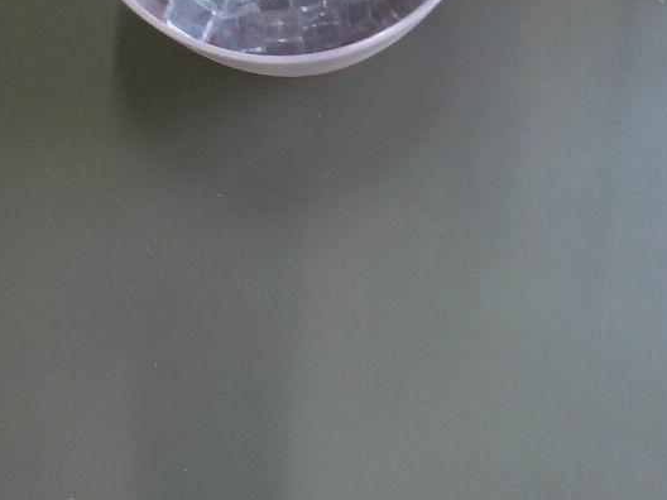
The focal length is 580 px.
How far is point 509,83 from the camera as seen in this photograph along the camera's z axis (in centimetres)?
33.3

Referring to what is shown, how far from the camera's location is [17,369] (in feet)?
1.113

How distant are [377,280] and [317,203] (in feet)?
0.183

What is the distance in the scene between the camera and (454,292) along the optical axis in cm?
33.4

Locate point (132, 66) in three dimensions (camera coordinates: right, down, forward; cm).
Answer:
(-11.7, -10.6, 33.9)

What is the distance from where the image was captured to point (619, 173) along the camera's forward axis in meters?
0.332

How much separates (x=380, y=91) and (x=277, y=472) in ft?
0.746

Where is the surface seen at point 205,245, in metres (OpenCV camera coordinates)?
(-0.074, -0.003, 0.337)

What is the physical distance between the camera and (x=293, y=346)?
336mm

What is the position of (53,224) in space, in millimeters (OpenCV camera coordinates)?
(-164, -15, 339)

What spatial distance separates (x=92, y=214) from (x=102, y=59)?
0.294 feet

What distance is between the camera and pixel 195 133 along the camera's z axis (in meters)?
0.338

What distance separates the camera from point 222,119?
0.337m

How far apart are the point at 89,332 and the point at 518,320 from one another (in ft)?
0.815

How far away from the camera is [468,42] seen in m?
0.334

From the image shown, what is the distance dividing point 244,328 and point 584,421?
0.657 ft

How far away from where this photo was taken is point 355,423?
0.334 m

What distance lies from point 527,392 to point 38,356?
285mm
